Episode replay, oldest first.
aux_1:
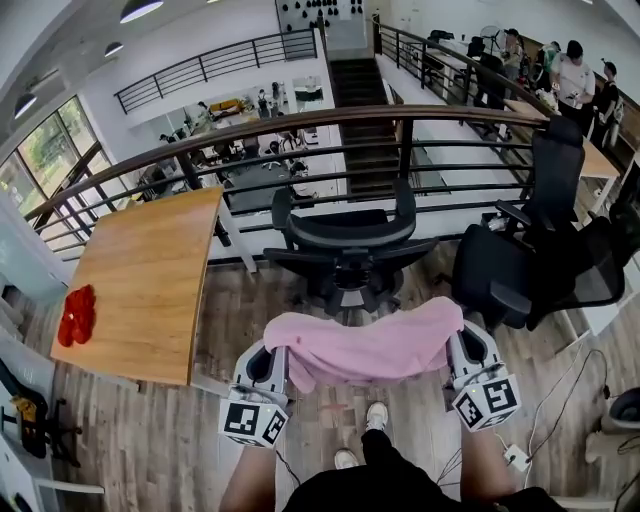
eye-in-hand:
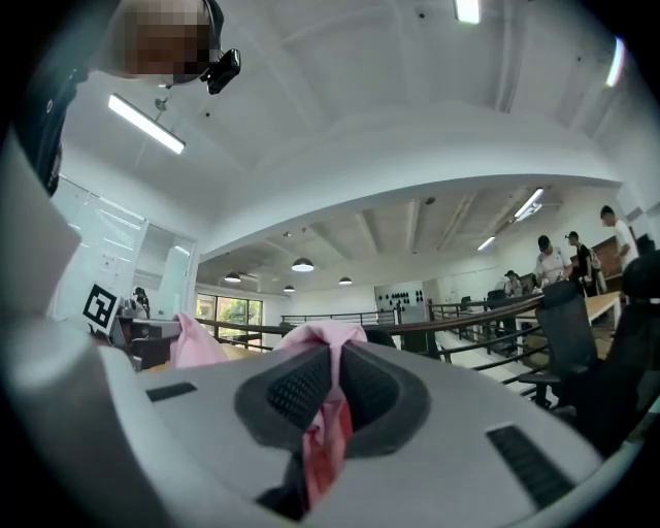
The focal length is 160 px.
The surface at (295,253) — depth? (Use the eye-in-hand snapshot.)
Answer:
It's roughly 6.42 m from the lens.
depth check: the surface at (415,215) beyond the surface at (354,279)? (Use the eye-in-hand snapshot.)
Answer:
No.
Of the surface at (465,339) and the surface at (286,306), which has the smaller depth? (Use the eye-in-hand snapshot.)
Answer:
the surface at (465,339)
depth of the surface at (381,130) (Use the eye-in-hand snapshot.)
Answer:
1.73 m.
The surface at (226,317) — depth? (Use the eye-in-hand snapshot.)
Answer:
6.09 m from the camera.
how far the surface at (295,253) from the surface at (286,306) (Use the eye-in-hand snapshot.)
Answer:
The distance is about 3.26 m.
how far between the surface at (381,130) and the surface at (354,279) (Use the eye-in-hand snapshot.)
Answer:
6.05 m or so.
